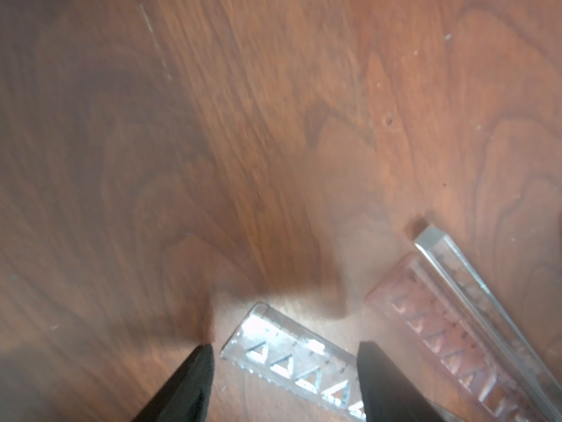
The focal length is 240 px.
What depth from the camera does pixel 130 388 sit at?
10.8 centimetres

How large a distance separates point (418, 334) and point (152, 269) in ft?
0.42

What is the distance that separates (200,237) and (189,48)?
0.06m

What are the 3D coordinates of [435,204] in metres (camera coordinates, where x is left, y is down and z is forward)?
(-0.066, -0.003, 0.099)

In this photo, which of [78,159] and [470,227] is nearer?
[78,159]

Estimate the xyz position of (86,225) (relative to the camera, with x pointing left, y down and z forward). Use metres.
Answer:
(0.070, 0.005, 0.088)

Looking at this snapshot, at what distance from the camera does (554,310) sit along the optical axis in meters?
0.12

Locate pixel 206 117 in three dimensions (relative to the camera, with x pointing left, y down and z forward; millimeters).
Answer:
(26, -30, 83)

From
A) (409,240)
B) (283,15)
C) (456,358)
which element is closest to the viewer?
(283,15)

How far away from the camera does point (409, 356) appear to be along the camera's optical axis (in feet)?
0.39

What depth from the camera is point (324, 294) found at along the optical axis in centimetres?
10.5

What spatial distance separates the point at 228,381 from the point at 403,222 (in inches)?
4.17

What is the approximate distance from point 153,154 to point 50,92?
3.3 cm

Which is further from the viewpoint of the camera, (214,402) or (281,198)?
(214,402)

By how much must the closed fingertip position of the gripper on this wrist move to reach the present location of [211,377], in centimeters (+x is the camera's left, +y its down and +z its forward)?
(3.1, 1.1, 0.2)

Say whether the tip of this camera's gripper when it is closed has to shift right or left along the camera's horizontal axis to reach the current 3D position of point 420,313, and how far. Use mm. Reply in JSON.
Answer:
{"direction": "right", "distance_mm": 66}

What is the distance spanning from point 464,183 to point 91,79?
142mm

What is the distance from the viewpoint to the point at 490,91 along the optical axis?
89 mm

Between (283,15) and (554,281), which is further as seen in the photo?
(554,281)

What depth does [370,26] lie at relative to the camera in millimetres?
80

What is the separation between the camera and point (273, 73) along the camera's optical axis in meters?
0.08

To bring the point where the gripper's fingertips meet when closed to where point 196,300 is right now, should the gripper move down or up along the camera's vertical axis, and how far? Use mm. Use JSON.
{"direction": "up", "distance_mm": 17}

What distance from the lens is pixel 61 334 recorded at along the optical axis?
0.321 feet

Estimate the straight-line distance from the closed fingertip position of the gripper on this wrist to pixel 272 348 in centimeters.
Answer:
1.9

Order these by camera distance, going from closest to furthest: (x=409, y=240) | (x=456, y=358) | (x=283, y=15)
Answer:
(x=283, y=15) < (x=409, y=240) < (x=456, y=358)

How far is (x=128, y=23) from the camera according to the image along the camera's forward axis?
75 millimetres

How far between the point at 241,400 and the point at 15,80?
5.74 inches
